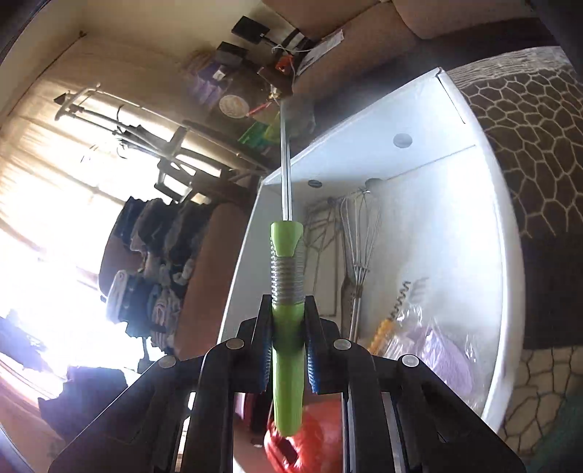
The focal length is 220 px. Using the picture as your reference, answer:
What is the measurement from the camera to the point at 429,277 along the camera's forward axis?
18.9 centimetres

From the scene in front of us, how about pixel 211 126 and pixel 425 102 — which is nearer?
pixel 425 102

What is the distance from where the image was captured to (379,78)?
639mm

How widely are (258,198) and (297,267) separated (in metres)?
0.272

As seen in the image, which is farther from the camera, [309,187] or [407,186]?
[309,187]

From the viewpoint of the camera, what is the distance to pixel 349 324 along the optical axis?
0.246m

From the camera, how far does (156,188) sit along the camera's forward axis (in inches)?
48.57

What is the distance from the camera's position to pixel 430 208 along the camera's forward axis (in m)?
0.209

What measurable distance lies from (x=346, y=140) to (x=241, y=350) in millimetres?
226

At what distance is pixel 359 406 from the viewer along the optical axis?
1.84 inches

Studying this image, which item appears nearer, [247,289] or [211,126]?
[247,289]

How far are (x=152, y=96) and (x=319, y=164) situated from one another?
1667 millimetres

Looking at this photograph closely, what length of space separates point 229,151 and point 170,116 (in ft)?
1.762

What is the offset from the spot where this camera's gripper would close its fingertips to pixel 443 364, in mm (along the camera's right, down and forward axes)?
(128, 64, 0)

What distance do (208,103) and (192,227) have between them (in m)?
1.199

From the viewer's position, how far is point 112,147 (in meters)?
1.007

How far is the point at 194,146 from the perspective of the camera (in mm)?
1415

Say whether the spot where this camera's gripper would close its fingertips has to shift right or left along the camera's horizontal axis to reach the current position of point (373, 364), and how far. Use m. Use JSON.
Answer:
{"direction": "right", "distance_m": 0.028}

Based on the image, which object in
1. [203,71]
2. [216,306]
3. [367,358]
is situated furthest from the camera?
[203,71]

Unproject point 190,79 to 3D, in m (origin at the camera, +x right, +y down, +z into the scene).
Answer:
(-0.745, -1.262, 1.285)

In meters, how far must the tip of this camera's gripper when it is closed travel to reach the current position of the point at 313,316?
0.033

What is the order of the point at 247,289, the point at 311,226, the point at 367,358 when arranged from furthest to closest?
the point at 311,226, the point at 247,289, the point at 367,358

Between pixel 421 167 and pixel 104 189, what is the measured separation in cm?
171.3

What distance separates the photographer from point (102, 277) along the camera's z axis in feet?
3.200

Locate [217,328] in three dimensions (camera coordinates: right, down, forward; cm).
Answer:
(-27.4, 34.4, 81.1)

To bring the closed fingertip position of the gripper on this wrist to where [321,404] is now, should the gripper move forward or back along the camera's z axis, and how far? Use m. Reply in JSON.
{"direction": "forward", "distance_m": 0.052}

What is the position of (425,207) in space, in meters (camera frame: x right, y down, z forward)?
(0.155, -0.038, 0.214)
